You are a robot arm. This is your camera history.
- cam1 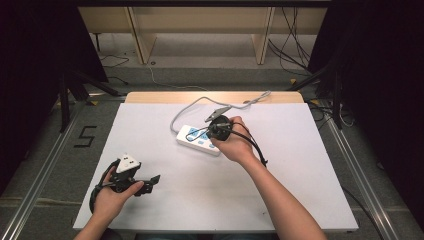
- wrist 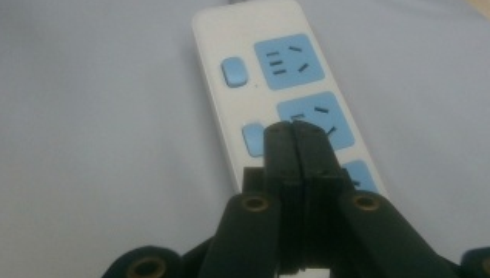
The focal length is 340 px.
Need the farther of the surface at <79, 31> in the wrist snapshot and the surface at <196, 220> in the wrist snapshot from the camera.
the surface at <79, 31> in the wrist snapshot
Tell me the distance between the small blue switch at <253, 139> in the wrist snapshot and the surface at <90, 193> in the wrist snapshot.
9.6 cm
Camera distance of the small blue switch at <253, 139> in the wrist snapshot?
17.3 cm
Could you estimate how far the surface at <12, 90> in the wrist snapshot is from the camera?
21.1 cm
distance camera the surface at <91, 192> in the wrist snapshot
19.0 cm
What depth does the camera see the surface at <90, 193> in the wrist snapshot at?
19.0 cm
